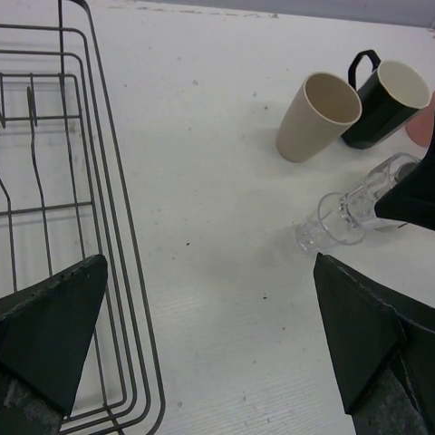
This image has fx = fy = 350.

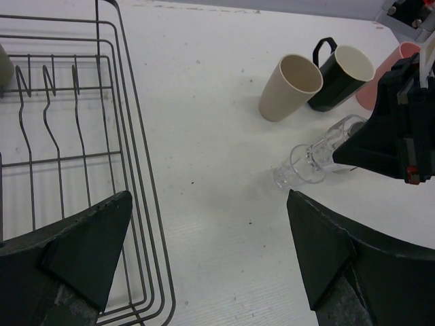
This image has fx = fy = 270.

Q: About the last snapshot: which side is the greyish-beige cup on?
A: Right.
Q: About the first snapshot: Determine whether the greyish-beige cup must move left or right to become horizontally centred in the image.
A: Left.
